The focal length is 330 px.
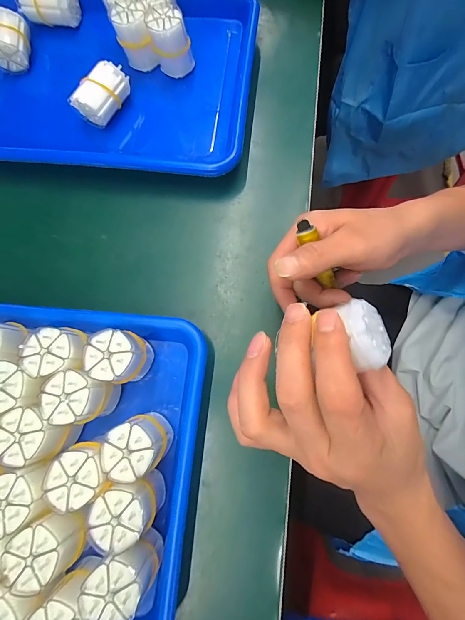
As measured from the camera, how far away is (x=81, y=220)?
356mm

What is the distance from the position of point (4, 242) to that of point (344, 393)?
37.5 cm

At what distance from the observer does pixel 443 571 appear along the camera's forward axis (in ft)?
0.747

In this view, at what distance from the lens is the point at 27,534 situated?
25.3 centimetres

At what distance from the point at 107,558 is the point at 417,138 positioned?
0.822 meters

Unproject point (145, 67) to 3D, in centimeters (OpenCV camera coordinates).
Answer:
(-10.2, -28.7, 37.0)

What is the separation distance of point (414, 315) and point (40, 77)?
556 millimetres

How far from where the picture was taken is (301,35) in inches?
14.96

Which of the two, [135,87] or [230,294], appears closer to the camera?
[230,294]

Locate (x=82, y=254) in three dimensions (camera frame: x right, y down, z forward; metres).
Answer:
(-0.153, -0.060, 0.349)

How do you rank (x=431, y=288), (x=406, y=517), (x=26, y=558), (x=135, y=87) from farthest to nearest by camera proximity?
(x=431, y=288) → (x=135, y=87) → (x=26, y=558) → (x=406, y=517)

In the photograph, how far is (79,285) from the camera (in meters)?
0.342

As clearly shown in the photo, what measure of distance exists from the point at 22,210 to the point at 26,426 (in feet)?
0.761

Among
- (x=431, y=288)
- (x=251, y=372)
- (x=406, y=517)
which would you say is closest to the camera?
(x=251, y=372)

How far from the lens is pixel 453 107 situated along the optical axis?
556 mm

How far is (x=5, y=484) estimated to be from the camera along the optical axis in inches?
10.22

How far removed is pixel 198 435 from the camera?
31.1cm

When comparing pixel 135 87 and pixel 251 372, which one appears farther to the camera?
pixel 135 87

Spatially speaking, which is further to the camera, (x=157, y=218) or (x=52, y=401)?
(x=157, y=218)

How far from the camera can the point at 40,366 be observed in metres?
0.271

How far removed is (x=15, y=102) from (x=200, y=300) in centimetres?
33.9

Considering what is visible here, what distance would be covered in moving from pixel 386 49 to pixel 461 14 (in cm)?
11.0

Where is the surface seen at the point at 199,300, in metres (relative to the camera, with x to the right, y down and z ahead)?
(-0.032, -0.012, 0.334)
